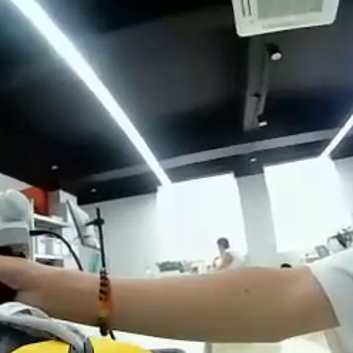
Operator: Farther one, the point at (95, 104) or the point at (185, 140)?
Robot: point at (185, 140)
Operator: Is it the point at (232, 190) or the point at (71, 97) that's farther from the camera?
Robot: point at (232, 190)
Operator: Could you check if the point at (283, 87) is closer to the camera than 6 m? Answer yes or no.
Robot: Yes
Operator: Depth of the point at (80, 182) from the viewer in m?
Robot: 5.16
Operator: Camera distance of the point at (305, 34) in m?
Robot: 2.68
